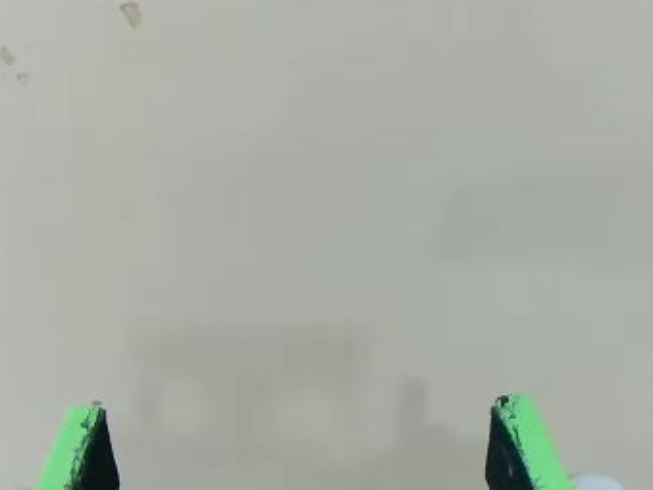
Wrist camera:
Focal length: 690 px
<question>Depth of the point at (561, 309) from the viewer?</question>
<answer>Its depth is about 248 millimetres.</answer>
<question>Depth of the point at (530, 313) from the viewer?</question>
<answer>Its depth is about 250 millimetres.</answer>
<question>Depth of the point at (37, 334) from the viewer?</question>
<answer>Its depth is about 269 millimetres.</answer>
<question>Depth of the point at (580, 346) from the viewer?</question>
<answer>Its depth is about 246 millimetres.</answer>
<question>Depth of the point at (644, 477) from the viewer?</question>
<answer>Its depth is about 238 millimetres.</answer>
